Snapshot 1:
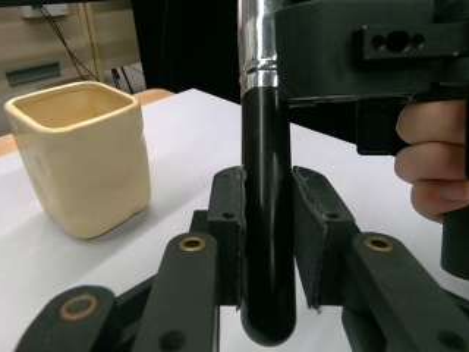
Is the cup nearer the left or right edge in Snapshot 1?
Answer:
Left
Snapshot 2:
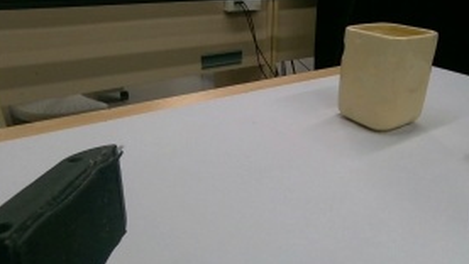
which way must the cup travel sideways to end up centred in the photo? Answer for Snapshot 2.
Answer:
Left
